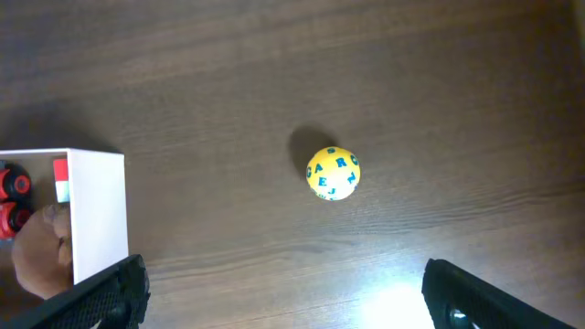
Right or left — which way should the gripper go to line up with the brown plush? Left
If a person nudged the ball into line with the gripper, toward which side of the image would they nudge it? Left
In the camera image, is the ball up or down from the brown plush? Up
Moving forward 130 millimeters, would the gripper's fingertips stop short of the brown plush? Yes
